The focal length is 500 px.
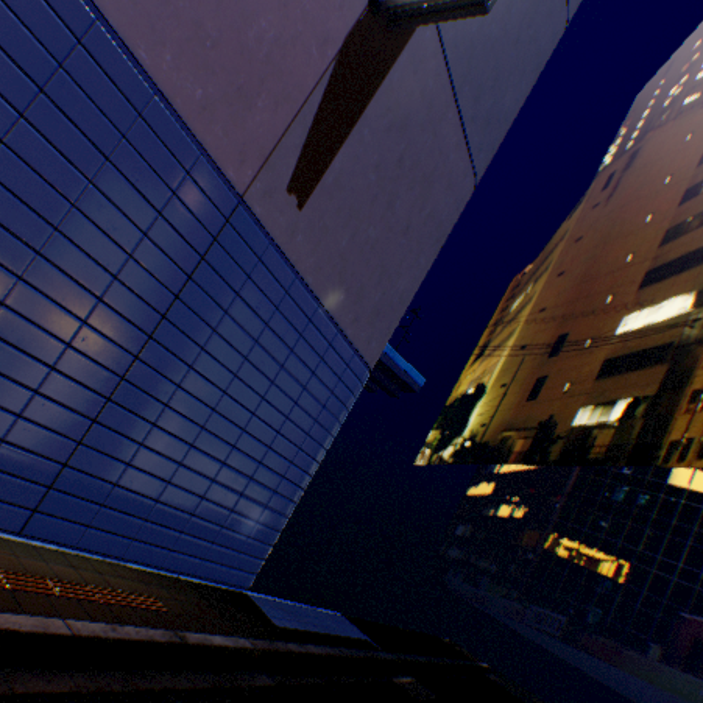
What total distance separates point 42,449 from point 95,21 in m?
3.97

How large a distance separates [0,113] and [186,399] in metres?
3.41

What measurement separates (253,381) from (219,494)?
5.76 feet

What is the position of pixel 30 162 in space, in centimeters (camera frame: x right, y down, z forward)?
(-275, -160, 415)

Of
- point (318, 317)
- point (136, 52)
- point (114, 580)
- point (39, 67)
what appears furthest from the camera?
point (318, 317)

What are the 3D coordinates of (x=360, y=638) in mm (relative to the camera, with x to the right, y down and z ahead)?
(185, 5899, 9814)

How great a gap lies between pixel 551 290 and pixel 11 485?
46.4 meters

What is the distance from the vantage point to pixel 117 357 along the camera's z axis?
520 centimetres

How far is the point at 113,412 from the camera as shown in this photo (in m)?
5.29

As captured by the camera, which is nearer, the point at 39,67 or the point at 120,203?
the point at 39,67

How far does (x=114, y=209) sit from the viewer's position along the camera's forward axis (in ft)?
15.8

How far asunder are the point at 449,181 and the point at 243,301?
532cm

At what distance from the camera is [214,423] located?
6.57 meters

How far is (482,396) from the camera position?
4553 centimetres

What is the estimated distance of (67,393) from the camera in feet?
15.9

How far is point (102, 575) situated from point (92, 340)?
8.52ft

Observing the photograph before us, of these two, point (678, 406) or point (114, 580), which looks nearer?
point (114, 580)

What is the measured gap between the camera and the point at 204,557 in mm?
7064

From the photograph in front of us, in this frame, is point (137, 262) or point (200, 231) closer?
point (137, 262)

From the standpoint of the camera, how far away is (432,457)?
47.8 metres

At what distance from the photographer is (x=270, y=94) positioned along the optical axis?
6073 millimetres

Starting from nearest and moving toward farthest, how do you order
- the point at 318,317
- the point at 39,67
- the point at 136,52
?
1. the point at 39,67
2. the point at 136,52
3. the point at 318,317

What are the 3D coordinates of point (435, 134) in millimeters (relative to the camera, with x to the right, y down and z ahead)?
(1382, -3651, 9113)
